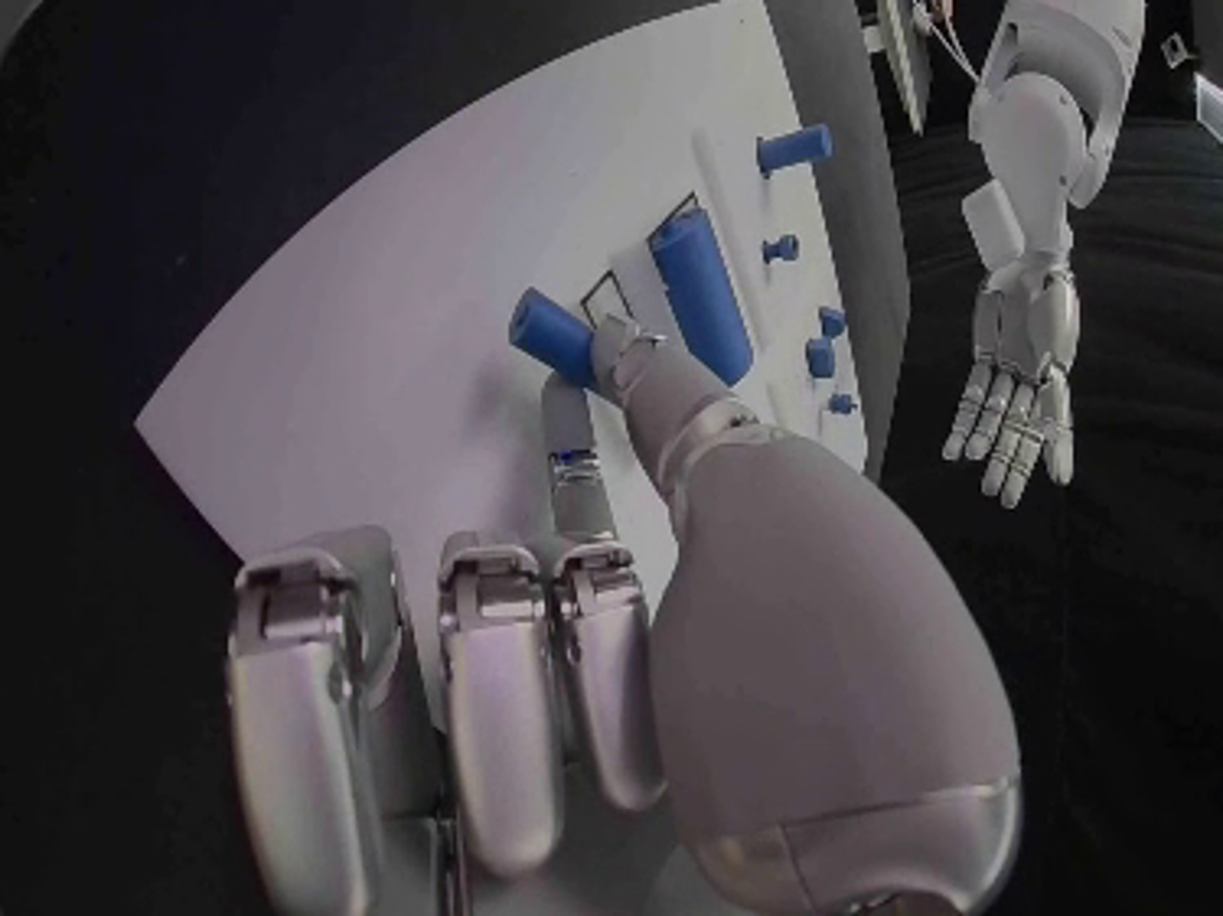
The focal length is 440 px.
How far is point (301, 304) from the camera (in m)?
0.089
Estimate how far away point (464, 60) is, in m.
0.113
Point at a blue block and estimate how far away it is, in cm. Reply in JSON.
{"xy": [693, 285], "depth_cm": 16.8}
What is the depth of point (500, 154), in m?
0.129
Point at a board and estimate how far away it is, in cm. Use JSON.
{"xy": [334, 392], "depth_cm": 9.8}
